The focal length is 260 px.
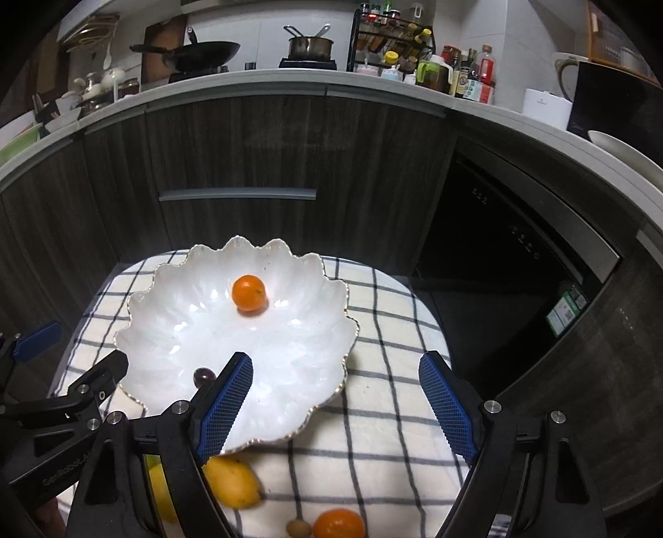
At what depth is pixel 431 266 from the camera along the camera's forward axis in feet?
2.73

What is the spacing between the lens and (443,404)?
83 millimetres

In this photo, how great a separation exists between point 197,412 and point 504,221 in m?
0.59

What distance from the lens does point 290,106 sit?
582mm

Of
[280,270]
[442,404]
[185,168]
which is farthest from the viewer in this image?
[185,168]

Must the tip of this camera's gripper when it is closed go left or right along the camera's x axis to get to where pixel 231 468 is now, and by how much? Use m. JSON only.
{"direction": "left", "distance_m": 0.096}

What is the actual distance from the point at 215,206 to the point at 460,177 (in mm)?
784

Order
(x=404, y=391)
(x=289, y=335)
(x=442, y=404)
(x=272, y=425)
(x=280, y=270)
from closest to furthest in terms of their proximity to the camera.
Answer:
(x=442, y=404) → (x=272, y=425) → (x=404, y=391) → (x=289, y=335) → (x=280, y=270)

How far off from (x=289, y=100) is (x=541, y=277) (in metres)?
0.74

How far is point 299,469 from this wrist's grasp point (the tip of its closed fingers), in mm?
172

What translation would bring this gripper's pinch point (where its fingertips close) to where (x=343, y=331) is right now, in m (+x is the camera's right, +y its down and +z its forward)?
(0.007, 0.013, 0.142)

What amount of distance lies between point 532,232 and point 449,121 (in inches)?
18.29

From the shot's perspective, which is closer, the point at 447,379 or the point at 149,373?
the point at 447,379

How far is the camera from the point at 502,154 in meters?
0.43

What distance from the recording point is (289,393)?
0.26 m

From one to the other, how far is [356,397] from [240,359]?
20.7 centimetres

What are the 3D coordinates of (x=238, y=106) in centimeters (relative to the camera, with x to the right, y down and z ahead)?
(-28.1, -51.3, 56.1)

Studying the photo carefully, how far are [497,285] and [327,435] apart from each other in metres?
0.47

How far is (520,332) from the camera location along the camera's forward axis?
397mm

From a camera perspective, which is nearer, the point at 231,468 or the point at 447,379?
the point at 447,379

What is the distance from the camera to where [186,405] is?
6.9cm

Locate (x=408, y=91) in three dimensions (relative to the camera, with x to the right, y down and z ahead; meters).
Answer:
(0.200, -0.534, 0.533)

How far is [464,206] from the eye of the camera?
2.008ft

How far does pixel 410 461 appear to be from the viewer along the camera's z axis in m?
0.22

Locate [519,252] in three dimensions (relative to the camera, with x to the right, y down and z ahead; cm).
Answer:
(36.1, -6.4, 40.7)

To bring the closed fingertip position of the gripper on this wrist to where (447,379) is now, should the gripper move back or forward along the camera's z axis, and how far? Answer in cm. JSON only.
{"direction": "back", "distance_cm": 4.3}

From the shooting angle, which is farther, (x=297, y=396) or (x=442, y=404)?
(x=297, y=396)
